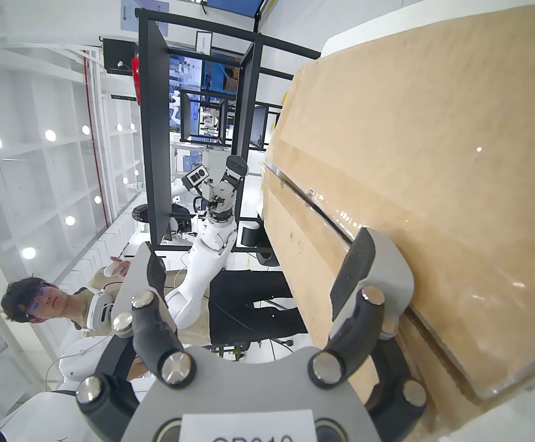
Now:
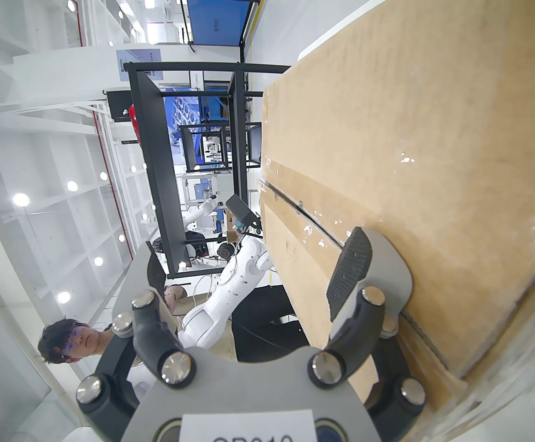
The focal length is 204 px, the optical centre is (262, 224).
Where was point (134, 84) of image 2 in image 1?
[143, 34]
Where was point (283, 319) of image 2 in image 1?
[257, 304]
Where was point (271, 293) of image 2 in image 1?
[250, 277]
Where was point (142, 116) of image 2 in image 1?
[146, 71]
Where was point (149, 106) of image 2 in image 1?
[155, 62]
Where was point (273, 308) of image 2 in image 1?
[250, 292]
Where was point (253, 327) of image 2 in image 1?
[229, 308]
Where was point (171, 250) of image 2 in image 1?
[156, 222]
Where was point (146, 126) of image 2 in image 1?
[149, 84]
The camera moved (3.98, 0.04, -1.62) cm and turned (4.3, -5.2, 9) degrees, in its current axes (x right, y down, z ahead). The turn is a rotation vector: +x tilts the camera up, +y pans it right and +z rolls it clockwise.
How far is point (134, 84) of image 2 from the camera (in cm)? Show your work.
Same point in image 1: (143, 34)
Lens distortion: too large to triangulate
Depth ≈ 61.2 cm
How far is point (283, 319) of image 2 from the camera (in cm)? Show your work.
Same point in image 1: (257, 304)
Lens distortion: small
With the camera's turn undone = (257, 304) rotated by (-4.3, 5.2, -9) degrees = (290, 321)
Shift in x = 290 − 283 = 7 px, too small to triangulate
Depth ≈ 105.8 cm
